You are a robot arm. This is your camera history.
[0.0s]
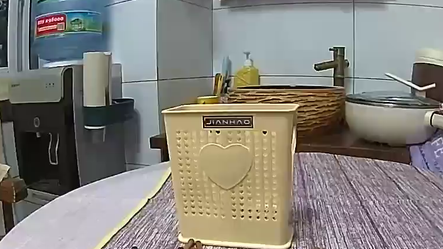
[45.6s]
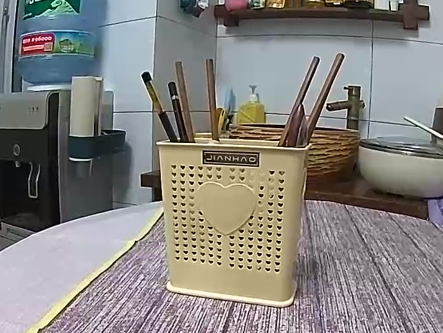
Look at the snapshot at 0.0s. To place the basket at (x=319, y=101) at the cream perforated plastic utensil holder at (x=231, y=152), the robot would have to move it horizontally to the left in the image.
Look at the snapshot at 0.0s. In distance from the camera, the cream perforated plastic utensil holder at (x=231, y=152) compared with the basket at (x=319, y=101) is closer.
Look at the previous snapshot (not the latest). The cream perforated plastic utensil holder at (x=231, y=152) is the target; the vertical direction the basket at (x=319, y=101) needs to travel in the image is down.
